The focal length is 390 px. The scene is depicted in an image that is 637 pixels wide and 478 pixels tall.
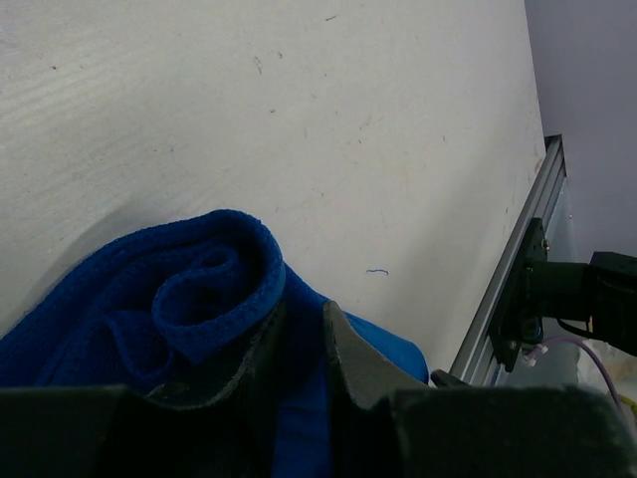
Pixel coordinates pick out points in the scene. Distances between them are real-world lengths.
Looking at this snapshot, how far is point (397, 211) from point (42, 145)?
0.195 meters

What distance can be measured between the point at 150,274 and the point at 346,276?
118 mm

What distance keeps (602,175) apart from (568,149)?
0.218 feet

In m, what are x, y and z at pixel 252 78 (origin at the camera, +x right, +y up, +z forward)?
(-0.031, 0.071, 0.167)

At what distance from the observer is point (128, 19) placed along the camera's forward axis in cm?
12.8

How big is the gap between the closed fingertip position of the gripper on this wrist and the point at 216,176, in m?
0.062

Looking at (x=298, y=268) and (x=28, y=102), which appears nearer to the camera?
(x=28, y=102)

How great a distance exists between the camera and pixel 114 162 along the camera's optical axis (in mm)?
126

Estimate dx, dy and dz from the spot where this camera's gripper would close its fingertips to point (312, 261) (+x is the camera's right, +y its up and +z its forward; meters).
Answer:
(0.002, 0.015, 0.048)

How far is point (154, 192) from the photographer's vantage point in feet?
0.446

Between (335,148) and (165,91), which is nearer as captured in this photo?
(165,91)

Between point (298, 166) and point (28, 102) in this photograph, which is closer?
point (28, 102)

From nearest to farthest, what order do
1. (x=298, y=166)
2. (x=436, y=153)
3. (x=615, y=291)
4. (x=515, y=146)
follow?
(x=298, y=166) < (x=436, y=153) < (x=615, y=291) < (x=515, y=146)

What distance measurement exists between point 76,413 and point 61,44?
124 mm

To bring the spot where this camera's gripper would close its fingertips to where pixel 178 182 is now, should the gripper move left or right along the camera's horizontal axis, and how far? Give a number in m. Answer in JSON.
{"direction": "left", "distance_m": 0.046}

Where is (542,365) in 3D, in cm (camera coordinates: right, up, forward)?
(30.5, -17.3, 53.8)

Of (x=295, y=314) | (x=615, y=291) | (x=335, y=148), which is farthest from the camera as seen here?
(x=615, y=291)

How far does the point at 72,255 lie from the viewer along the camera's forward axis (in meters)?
0.117

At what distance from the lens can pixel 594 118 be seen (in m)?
0.561

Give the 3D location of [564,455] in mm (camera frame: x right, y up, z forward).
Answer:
(19, -17, 30)

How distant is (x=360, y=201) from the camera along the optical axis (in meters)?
0.226

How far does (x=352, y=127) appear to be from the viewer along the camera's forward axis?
220 millimetres

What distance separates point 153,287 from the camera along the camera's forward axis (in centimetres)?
12.2

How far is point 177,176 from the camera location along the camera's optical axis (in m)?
0.142

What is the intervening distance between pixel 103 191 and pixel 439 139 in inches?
9.74

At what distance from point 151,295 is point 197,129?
0.065 metres

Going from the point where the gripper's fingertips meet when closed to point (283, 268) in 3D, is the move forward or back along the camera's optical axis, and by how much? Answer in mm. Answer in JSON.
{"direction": "back", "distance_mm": 24}
